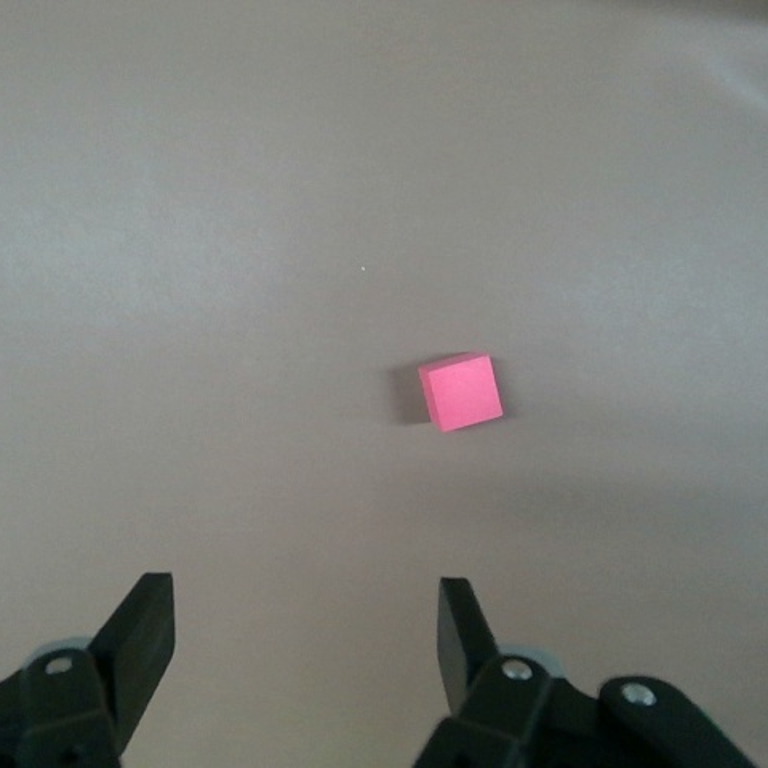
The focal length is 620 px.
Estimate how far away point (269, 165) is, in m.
0.61
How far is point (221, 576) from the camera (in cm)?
65.4
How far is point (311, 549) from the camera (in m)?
0.65
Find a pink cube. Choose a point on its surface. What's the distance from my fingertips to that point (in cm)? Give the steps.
Where the fingertips would meet: pixel (305, 625), depth ≈ 16.4 cm
Pink cube: pixel (461, 392), depth ≈ 57.9 cm
Ahead = object depth - fingertip depth = 57.9 - 16.4 = 41.5 cm
Right of the fingertips ≈ 12.0 cm
Down from the fingertips ≈ -6.0 cm
Straight-line distance = √(ahead² + right² + down²) = √(41.5² + 12.0² + (-6.0)²) = 43.6 cm
